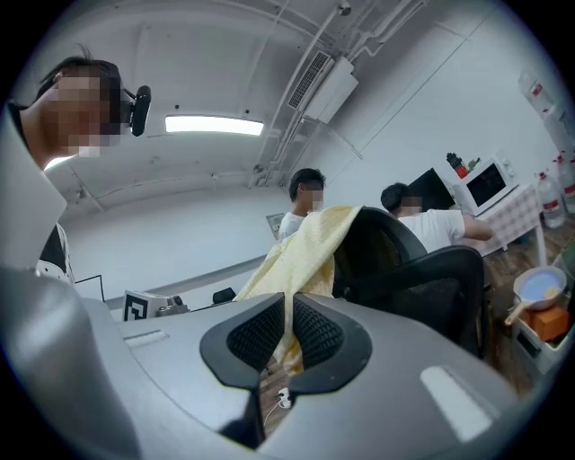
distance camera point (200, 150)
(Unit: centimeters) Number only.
197
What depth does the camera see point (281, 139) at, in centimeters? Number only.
234
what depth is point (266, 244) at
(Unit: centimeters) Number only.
268
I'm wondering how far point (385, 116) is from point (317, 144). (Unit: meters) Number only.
1.37
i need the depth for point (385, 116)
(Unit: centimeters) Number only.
139
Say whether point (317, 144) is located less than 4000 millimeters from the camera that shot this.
yes
